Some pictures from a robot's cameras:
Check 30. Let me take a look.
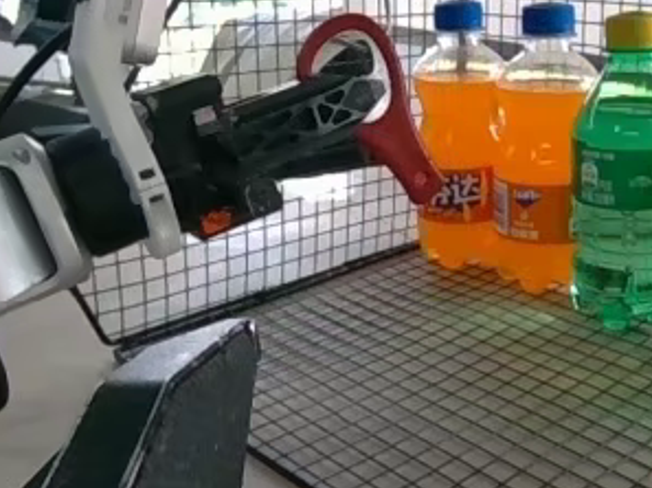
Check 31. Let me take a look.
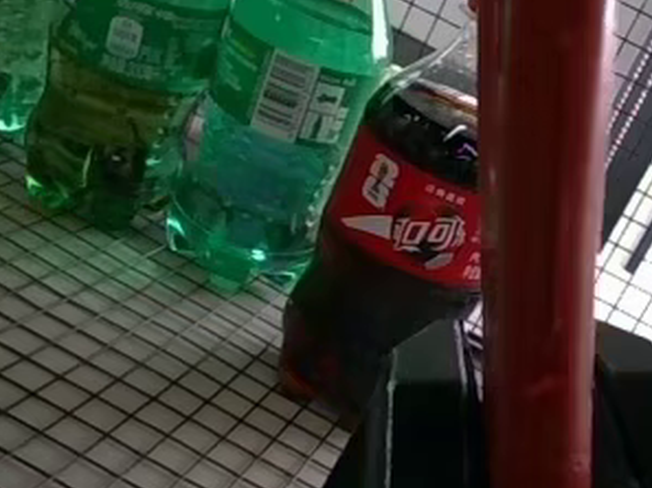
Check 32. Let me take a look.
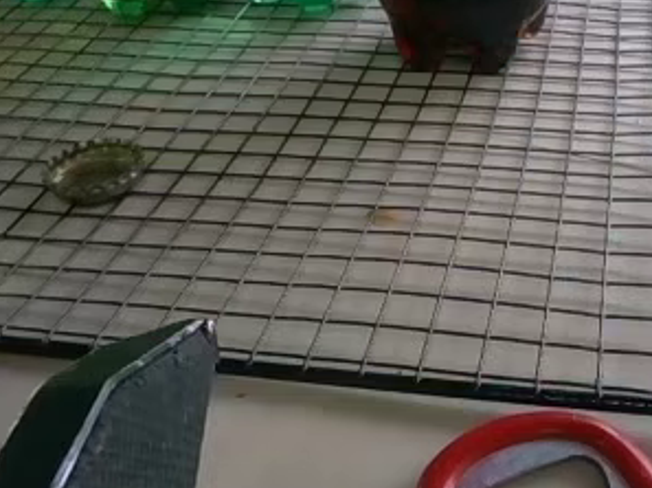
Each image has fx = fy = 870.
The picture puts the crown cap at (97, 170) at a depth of 26.3 cm.
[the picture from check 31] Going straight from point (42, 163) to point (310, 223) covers 10.3 cm.
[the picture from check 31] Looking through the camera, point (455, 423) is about 6.9 cm away.
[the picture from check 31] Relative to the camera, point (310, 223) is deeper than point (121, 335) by 4.7 cm.
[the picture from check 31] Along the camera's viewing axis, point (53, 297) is 30.1 cm out.
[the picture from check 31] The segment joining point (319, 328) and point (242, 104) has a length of 8.7 cm.
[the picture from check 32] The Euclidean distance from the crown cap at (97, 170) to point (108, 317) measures 6.4 cm.
